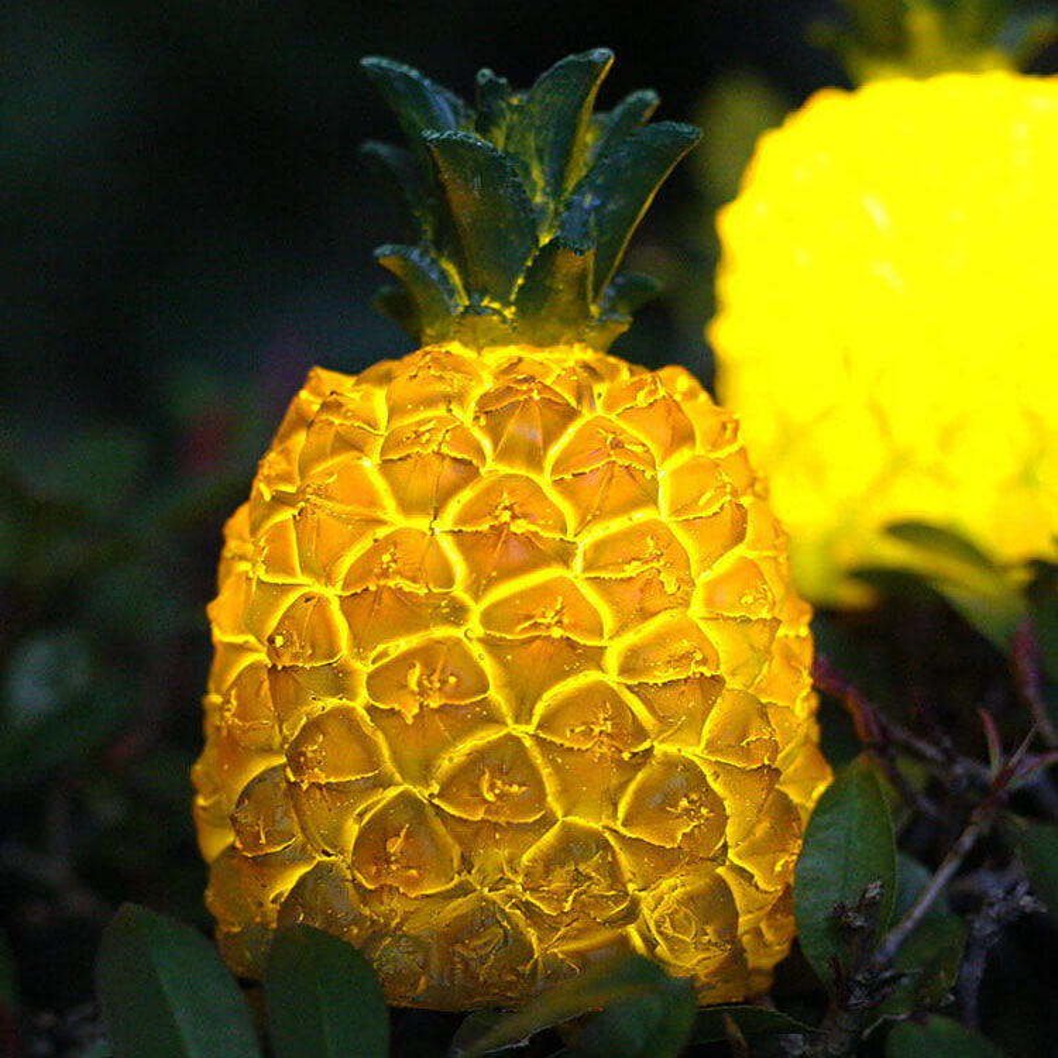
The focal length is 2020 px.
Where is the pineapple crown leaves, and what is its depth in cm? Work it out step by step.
Pixel: (519, 203)
Endpoints: (395, 316), (646, 90)
Size in the image = √((646 − 395)² + (316 − 90)²) = 338 px
Actual size ≈ 5.7 cm
Distance from the camera = focal length × actual size ÷ size in the image = 2020 × 5.7 ÷ 338 = 34.1 cm
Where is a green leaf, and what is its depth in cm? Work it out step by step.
Pixel: (842, 862)
Endpoints: (817, 975), (868, 761)
Size in the image = √((868 − 817)² + (975 − 761)²) = 220 px
Actual size ≈ 3.4 cm
Distance from the camera = focal length × actual size ÷ size in the image = 2020 × 3.4 ÷ 220 = 31.2 cm
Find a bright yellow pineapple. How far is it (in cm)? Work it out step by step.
Pixel: (511, 601)
Endpoints: (497, 1003), (518, 93)
Size in the image = √((518 − 497)² + (1003 − 93)²) = 910 px
Actual size ≈ 14.2 cm
Distance from the camera = focal length × actual size ÷ size in the image = 2020 × 14.2 ÷ 910 = 31.5 cm
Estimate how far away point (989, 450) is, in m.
0.383
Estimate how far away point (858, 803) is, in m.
0.314
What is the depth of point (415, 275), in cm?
33.8
